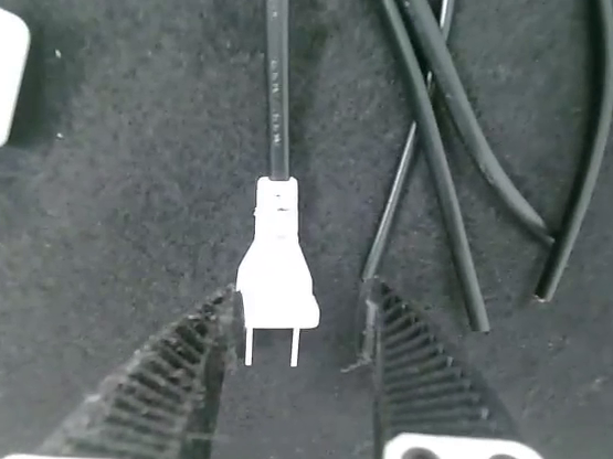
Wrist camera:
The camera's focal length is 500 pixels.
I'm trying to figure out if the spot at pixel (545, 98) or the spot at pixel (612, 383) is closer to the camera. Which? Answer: spot at pixel (545, 98)
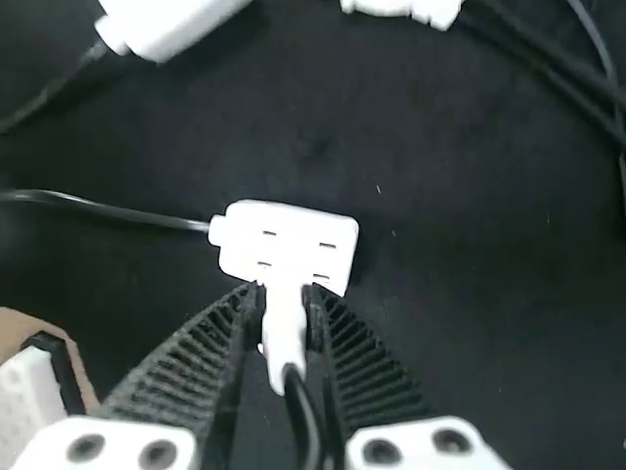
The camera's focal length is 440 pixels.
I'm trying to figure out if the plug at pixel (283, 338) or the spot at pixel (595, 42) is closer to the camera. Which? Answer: plug at pixel (283, 338)
